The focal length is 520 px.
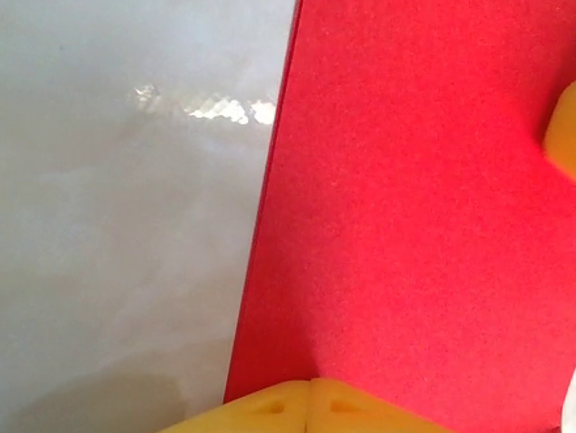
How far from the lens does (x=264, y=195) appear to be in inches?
3.00

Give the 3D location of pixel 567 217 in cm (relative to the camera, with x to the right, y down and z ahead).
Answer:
(6.1, 0.0, 11.0)

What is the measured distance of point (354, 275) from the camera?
8.8 cm

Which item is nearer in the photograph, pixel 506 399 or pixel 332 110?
pixel 332 110

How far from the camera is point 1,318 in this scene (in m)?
0.065

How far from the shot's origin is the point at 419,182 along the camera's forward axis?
0.088m

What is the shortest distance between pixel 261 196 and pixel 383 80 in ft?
0.086

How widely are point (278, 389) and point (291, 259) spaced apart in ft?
0.073

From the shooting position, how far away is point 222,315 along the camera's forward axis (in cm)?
7.9

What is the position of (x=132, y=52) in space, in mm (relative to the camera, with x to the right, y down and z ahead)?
(-19, -20, 62)

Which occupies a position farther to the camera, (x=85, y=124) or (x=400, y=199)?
(x=400, y=199)

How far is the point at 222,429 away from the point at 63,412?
0.022 meters

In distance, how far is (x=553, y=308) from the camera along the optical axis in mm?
117

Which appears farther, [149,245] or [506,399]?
[506,399]

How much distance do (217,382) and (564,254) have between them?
8.2 centimetres

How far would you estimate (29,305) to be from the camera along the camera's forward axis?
66mm

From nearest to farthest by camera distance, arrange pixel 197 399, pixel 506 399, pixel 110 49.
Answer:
1. pixel 110 49
2. pixel 197 399
3. pixel 506 399

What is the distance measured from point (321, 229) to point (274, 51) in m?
0.028

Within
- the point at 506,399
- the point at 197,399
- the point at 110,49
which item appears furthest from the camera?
the point at 506,399

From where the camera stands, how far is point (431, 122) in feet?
0.281

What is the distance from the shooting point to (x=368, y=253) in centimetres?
8.8

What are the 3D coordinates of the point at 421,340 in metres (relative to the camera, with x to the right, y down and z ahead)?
(0.026, 0.024, 0.101)

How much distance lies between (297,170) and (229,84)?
0.055ft
